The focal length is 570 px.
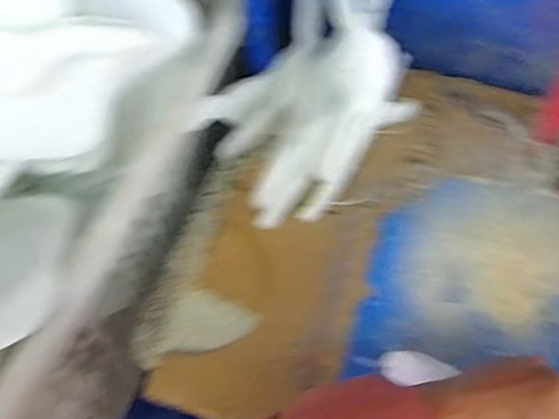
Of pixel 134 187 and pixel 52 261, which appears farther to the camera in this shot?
pixel 134 187

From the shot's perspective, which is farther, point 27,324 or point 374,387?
point 27,324

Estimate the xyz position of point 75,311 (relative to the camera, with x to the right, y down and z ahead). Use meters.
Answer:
(-0.181, 0.090, 0.527)

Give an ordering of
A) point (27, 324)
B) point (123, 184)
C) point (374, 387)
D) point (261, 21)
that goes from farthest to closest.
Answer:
1. point (261, 21)
2. point (123, 184)
3. point (27, 324)
4. point (374, 387)

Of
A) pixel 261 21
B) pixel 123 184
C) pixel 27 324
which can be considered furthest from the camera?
pixel 261 21

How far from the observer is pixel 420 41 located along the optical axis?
0.700m

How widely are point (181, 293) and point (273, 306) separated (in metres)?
0.100

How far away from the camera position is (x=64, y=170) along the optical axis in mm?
597

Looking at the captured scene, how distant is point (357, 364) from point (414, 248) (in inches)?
5.54

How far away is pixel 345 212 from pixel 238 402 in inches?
8.97

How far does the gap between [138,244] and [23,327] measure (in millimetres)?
171

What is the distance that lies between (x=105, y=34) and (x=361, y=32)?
26.6cm

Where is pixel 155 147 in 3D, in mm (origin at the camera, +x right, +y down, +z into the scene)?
(-132, -67, 613)

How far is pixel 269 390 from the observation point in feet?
1.777

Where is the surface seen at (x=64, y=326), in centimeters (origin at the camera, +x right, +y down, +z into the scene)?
(-18.8, 10.2, 52.1)

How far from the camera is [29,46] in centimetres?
48.5

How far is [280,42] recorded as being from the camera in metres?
0.676

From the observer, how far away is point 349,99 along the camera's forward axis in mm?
612

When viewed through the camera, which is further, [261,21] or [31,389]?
[261,21]

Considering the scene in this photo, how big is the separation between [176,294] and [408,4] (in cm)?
43.4

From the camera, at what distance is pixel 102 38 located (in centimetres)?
51.2

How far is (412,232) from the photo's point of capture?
24.21 inches

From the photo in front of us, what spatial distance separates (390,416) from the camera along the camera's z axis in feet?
1.119
